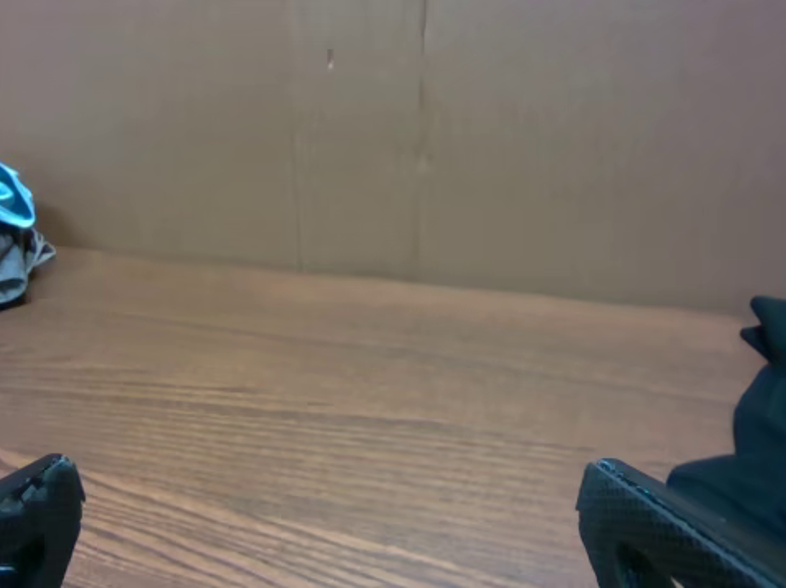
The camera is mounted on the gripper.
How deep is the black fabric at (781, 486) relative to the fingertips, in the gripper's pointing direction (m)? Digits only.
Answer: 0.173
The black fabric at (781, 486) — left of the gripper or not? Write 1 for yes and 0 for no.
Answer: 0
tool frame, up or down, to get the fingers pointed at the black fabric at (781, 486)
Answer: down
